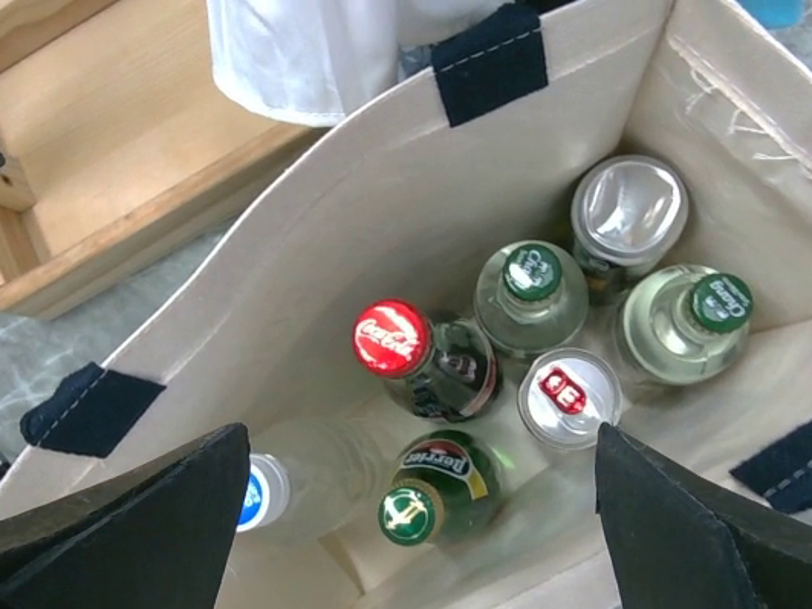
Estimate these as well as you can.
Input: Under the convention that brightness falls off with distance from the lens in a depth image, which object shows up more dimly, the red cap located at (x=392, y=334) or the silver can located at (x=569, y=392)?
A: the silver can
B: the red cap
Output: A
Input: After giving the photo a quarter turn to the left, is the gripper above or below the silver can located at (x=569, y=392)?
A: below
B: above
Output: A
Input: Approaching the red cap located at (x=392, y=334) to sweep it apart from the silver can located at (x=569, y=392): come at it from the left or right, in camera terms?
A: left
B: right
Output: B
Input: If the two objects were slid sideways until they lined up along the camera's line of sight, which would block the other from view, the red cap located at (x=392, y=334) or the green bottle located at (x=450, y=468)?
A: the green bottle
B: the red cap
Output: B
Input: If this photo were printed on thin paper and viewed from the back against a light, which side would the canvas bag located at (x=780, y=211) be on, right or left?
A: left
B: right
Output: A
